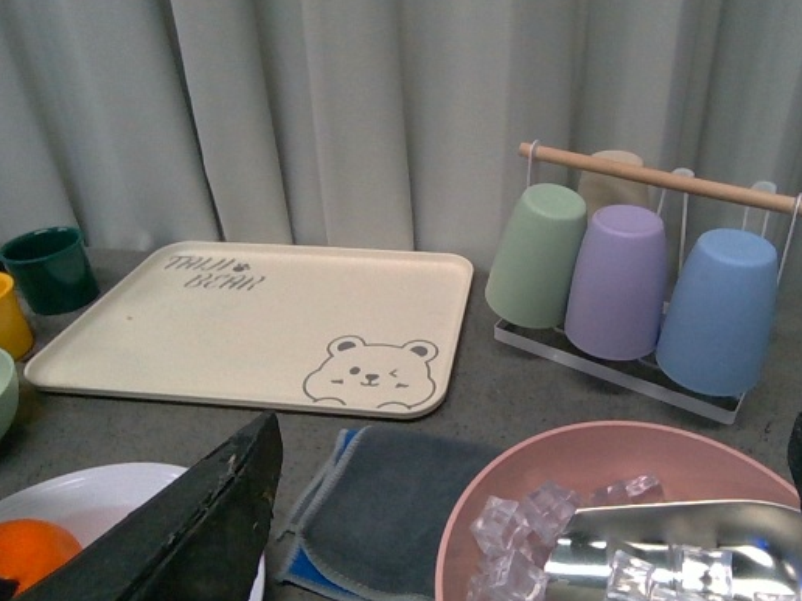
required vertical fingertip shift to the orange at [24, 552], wrist frame - Down: 22.2 cm.
TCP correction for the plate at [92, 499] - Left: 26.5 cm and down: 26.1 cm.
L/R of the orange at [24, 552] w.r.t. gripper - Left.
the orange at [24, 552] forward separation from the fingertips along the gripper's axis - 14.1 cm.
